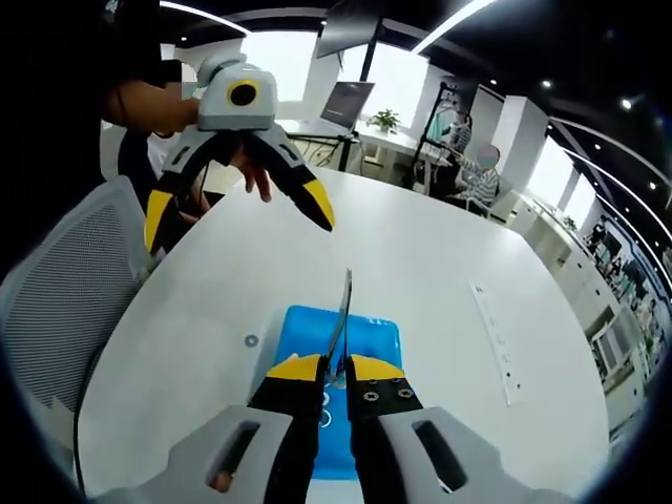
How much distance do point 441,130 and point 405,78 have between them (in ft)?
8.45

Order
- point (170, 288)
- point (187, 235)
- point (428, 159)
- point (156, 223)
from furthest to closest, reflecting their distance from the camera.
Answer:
point (428, 159) → point (187, 235) → point (170, 288) → point (156, 223)

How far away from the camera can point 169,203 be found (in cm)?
12.9

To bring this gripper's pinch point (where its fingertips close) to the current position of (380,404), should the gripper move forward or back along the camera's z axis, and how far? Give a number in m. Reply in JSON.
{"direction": "back", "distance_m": 0.060}

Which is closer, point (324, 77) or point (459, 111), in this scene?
point (459, 111)

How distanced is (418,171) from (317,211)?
2.40 m

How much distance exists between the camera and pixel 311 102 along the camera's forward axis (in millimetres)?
3252

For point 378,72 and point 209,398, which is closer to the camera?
point 209,398

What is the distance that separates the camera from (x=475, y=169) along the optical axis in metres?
1.77

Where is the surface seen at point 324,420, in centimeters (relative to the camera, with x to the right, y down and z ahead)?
(-1.2, 16.5, 18.0)

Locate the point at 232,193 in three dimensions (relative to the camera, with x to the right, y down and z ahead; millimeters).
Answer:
(-254, -155, 485)

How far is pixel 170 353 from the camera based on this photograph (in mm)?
187

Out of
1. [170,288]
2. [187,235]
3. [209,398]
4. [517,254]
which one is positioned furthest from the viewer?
[517,254]

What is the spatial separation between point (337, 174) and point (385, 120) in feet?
8.45

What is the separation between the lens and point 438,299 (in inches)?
14.08

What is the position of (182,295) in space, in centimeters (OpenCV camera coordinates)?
(-21.4, 5.3, 25.1)

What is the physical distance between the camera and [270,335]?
247 millimetres

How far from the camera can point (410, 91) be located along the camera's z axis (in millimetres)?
3036

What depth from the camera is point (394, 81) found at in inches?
116.68

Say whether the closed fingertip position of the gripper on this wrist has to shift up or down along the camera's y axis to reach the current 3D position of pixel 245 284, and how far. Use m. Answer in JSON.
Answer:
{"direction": "up", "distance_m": 0.023}

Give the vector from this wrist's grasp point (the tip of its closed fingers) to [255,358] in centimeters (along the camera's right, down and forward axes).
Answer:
(-9.5, 5.2, 9.4)

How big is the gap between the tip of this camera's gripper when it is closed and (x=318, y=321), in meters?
0.11

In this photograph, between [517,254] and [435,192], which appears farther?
[435,192]

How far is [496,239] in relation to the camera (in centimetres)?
65.5

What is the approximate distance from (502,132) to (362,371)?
15.109ft

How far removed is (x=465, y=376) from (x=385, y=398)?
0.884ft

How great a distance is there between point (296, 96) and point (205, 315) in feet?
13.93
